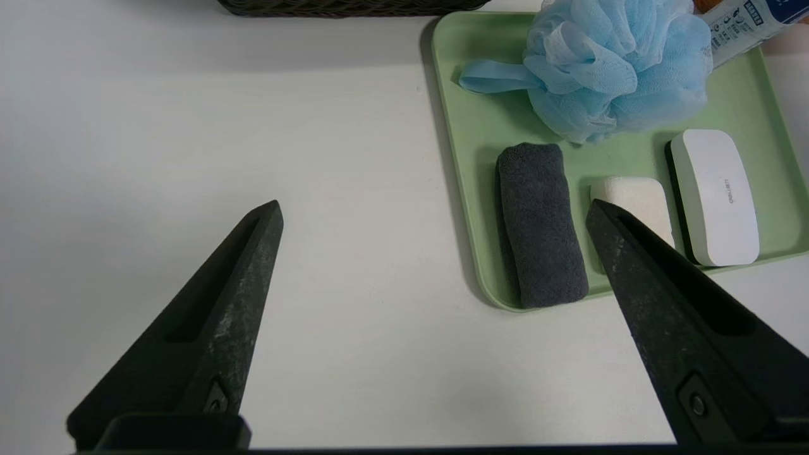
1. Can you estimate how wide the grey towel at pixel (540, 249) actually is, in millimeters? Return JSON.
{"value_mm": 49}
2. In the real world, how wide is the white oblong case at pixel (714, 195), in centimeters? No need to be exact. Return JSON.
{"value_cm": 6}
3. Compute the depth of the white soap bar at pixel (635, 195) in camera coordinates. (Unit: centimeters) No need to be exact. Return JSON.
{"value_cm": 35}
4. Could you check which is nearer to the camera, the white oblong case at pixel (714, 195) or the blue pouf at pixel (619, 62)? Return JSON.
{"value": "blue pouf"}
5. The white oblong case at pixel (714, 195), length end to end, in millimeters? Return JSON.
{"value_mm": 130}
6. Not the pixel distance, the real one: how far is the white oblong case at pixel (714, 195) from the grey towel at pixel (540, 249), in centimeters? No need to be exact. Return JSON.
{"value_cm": 19}
